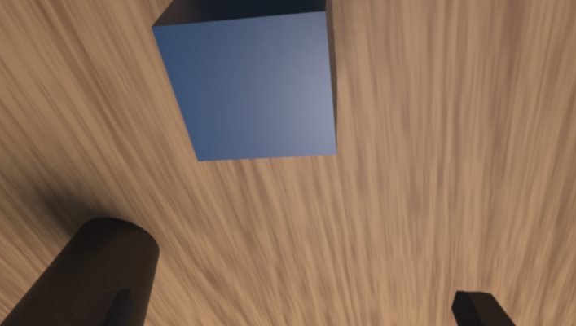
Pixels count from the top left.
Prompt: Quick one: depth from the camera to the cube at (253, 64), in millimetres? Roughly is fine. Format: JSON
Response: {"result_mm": 150}

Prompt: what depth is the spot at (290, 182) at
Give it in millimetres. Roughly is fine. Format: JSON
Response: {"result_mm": 262}

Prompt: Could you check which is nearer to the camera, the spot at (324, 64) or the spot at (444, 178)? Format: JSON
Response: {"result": "spot at (324, 64)"}

